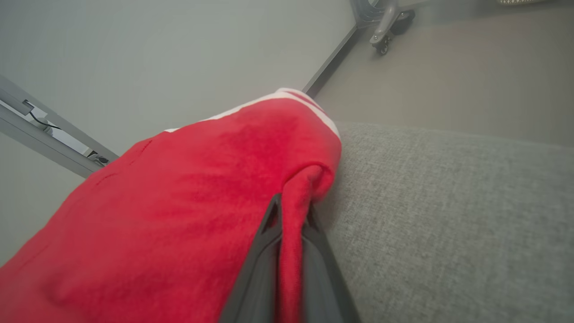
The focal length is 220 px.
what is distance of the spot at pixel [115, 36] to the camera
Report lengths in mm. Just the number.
401
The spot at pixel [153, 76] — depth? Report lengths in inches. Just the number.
18.2
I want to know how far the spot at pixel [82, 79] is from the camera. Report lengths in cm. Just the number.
38.8
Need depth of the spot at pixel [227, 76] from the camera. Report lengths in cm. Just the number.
57.2
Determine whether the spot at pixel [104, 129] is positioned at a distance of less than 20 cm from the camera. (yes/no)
No
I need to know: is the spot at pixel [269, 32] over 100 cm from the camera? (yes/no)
No
